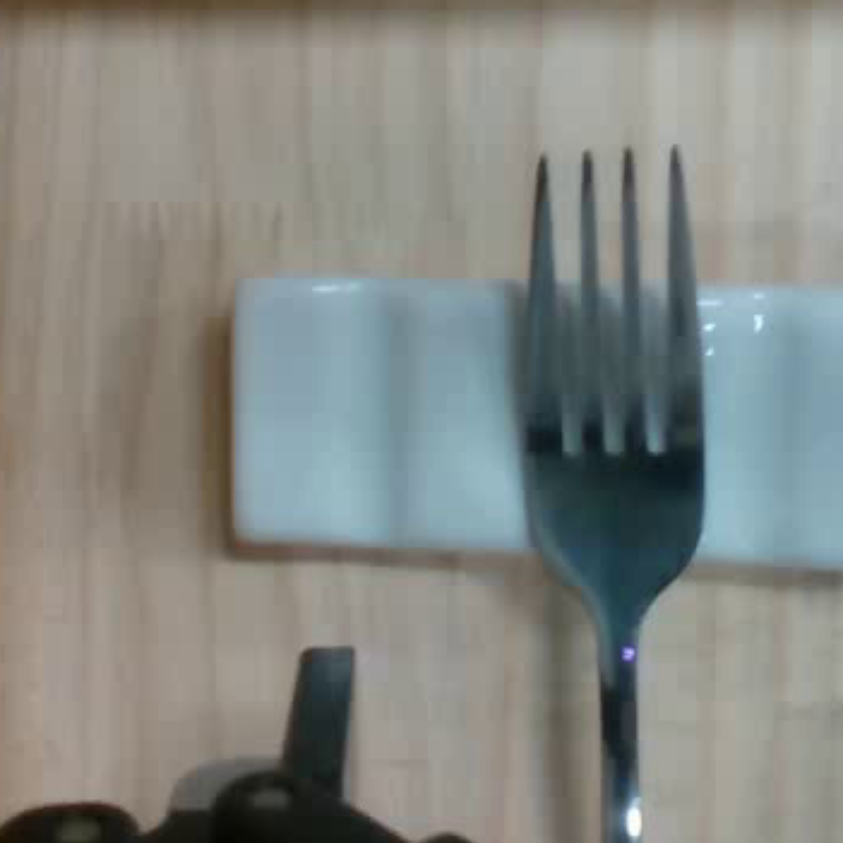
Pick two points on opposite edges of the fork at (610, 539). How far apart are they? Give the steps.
Actual size ≈ 2.6 cm
Edges: (534, 542), (700, 536)
Size in pixels = √((700 - 534)² + (542 - 536)²) = 166 px
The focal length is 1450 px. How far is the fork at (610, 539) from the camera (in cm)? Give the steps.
Depth = focal length · actual size / size in pixels = 1450 · 2.6 / 166 = 22.7 cm
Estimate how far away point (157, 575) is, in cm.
25.7
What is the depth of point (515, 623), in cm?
25.0
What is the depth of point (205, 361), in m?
0.256
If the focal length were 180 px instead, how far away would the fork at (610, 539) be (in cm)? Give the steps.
Depth = focal length · actual size / size in pixels = 180 · 2.6 / 166 = 2.8 cm
